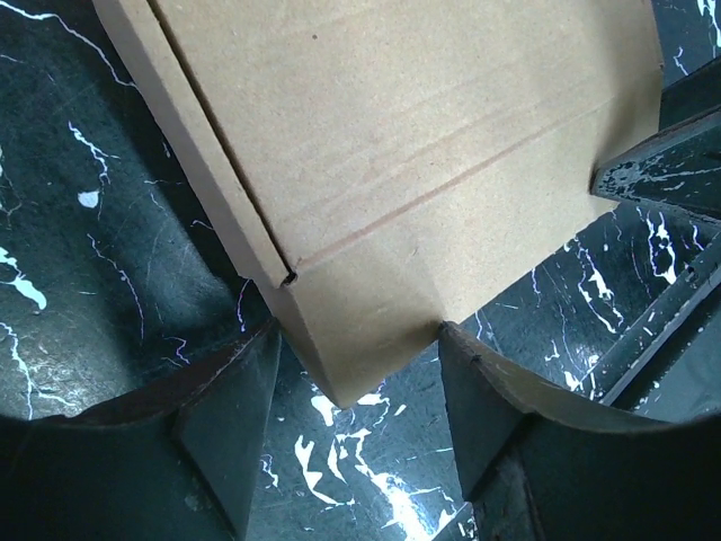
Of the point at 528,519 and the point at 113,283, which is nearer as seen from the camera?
the point at 528,519

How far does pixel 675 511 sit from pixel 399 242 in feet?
0.305

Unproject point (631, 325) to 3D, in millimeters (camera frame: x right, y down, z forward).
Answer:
(160, 30, 259)

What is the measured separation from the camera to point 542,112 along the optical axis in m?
0.149

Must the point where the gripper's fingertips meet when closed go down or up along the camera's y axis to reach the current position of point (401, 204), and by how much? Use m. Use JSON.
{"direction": "up", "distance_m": 0.039}

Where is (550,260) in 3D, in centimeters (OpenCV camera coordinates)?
(9.8, -0.7, 22.7)

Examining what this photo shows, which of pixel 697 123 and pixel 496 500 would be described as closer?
pixel 496 500

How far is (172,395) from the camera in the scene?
0.274 feet

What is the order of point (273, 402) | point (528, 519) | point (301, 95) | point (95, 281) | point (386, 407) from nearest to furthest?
1. point (528, 519)
2. point (301, 95)
3. point (95, 281)
4. point (273, 402)
5. point (386, 407)

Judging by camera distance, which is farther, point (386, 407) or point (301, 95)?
point (386, 407)

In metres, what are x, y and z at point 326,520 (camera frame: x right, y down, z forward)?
(-0.015, 0.100, 0.177)

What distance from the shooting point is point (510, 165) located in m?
0.145

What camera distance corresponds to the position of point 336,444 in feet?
0.584

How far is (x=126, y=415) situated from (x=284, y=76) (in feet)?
0.276

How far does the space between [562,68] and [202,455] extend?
16.2 cm

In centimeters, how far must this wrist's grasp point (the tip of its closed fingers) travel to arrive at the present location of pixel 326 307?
3.1

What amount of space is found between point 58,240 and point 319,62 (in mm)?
96

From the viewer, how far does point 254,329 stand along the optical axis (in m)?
0.132

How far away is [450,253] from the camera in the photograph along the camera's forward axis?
13.9 cm

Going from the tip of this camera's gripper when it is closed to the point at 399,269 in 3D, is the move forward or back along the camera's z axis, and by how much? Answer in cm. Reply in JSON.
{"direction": "back", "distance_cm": 1.9}

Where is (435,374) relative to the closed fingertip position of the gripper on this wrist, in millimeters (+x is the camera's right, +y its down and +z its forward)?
(35, 26, 49)

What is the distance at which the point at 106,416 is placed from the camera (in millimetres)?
68

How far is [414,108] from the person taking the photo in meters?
0.126

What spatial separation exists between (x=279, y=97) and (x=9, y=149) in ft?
0.281

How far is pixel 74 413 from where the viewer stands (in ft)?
0.451

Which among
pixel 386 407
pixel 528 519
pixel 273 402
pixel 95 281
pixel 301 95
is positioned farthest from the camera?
pixel 386 407
